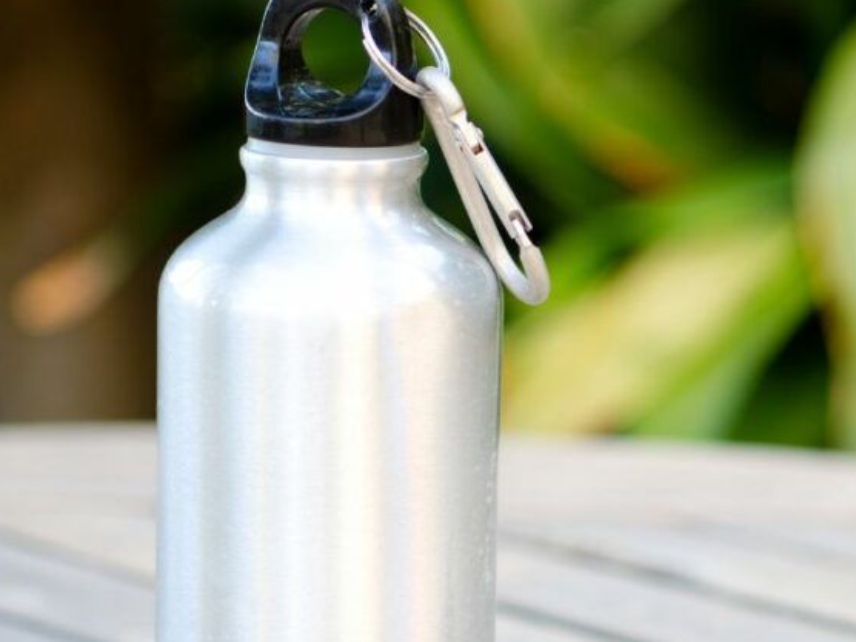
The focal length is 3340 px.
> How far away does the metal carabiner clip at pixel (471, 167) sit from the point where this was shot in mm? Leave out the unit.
662
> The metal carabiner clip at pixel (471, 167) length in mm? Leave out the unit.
66
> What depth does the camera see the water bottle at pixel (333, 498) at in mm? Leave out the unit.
642
